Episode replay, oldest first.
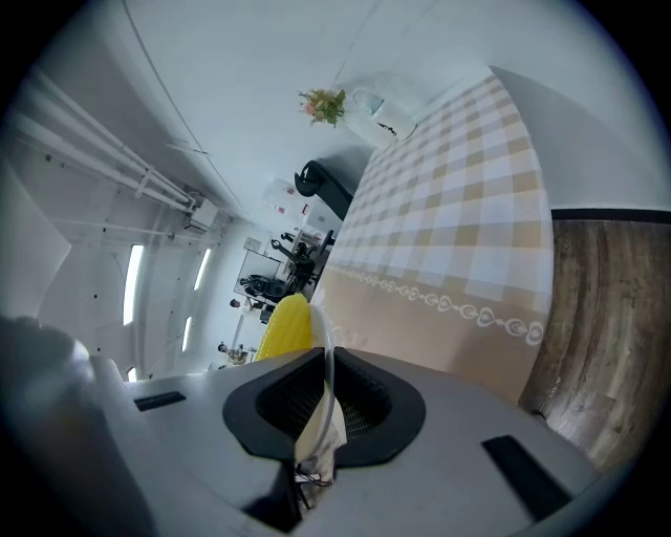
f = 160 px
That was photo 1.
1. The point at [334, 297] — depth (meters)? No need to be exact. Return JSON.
{"value_m": 0.4}
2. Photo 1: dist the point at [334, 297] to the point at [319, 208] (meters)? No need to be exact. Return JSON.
{"value_m": 1.4}
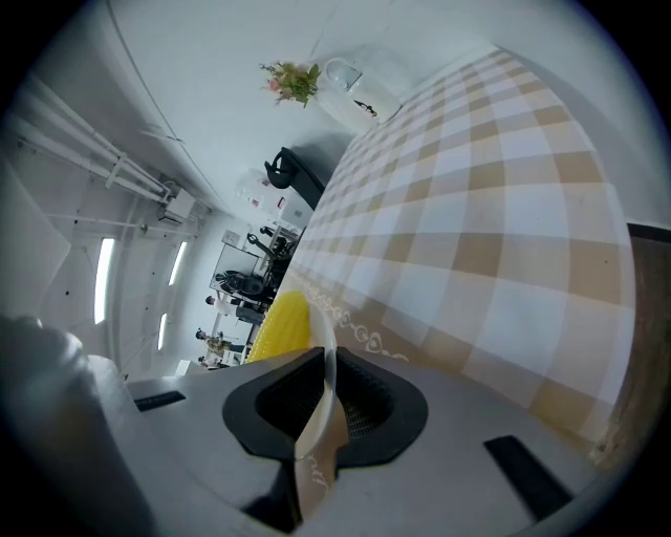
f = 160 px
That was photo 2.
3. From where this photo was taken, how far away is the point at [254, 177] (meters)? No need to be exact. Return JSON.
{"value_m": 1.4}
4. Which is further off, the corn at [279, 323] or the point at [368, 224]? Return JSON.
{"value": "point at [368, 224]"}
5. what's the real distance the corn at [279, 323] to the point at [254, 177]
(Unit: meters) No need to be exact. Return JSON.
{"value_m": 1.7}
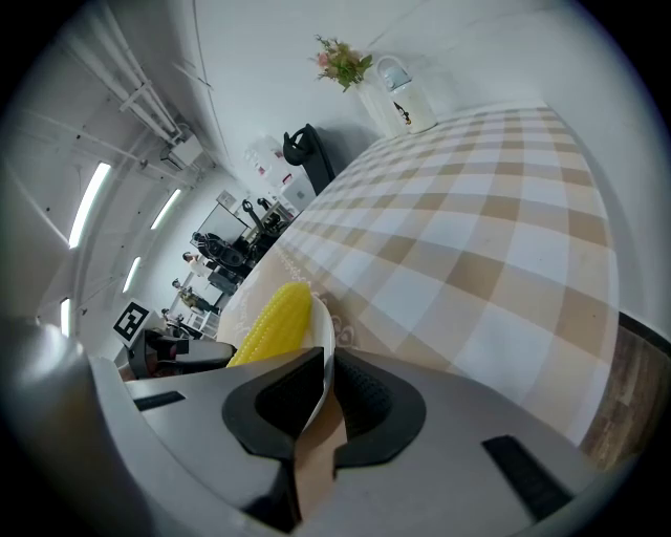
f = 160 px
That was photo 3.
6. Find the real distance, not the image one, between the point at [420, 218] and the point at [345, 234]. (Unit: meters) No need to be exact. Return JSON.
{"value_m": 0.1}
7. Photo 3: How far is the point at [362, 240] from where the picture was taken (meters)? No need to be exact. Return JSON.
{"value_m": 0.2}
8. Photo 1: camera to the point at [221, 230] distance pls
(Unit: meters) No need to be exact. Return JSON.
{"value_m": 4.4}
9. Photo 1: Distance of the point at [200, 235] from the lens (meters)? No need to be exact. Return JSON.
{"value_m": 3.7}
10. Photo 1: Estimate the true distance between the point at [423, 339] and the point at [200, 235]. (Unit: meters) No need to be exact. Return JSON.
{"value_m": 5.3}
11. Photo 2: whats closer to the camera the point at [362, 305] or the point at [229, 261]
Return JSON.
{"value": "point at [362, 305]"}
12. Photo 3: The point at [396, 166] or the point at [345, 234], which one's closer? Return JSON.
{"value": "point at [345, 234]"}
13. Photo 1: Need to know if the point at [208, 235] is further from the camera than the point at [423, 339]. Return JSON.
{"value": true}
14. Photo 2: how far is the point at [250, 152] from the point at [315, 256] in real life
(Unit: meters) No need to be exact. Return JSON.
{"value_m": 1.3}
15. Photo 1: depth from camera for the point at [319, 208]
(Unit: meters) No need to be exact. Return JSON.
{"value_m": 1.7}
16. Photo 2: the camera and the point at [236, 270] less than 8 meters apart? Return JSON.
{"value": true}
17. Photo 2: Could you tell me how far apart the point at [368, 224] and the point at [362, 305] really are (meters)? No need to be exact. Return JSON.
{"value_m": 0.1}
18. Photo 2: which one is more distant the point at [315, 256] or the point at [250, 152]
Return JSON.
{"value": "point at [250, 152]"}
